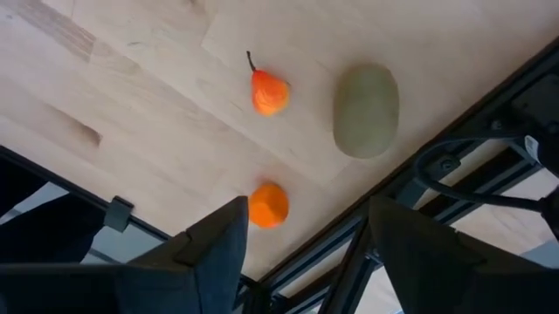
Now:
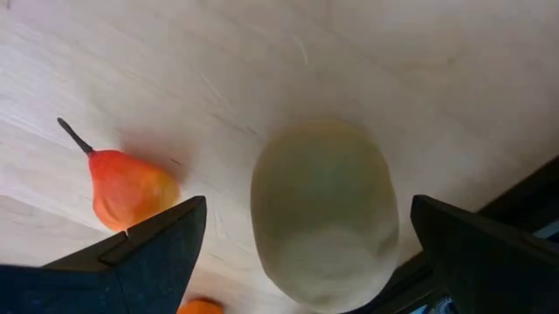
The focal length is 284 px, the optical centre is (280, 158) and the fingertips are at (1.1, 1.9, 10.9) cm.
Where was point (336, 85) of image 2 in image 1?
[378, 49]
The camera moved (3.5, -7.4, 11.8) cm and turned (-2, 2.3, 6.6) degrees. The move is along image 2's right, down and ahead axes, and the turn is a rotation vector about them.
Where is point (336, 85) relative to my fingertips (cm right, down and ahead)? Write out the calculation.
Match in image 1: (378, 49)
Lens distortion: small
Corrected for the turn = (378, 49) rotated by (2, -2.3, -6.6) degrees = (353, 29)
Shift in y = 29 − 85 = -56 px
Pixels from centre = 29 − 158 = -129 px
Depth = (focal length × move down − pixels from centre × move ahead) / shift = (284 × (-7.4) − (-129) × 11.8) / (-56) = (-2101.6 − (-1522.2)) / (-56) = -579.4 / (-56) = 10.3 cm
Right of the camera = (x − centre x) × depth / focal length = (336 − 280) × 10.3 / 284 = 2.0 cm
Down from the camera = (y − centre y) × depth / focal length = (85 − 158) × 10.3 / 284 = -2.6 cm
From the fingertips = (right, down, depth) − fingertips = (2.0, -2.6, 10.3) − (1.1, 1.9, 10.9) = (0.9, -4.5, -0.6) cm
Would closing now pinch that exact spot? no
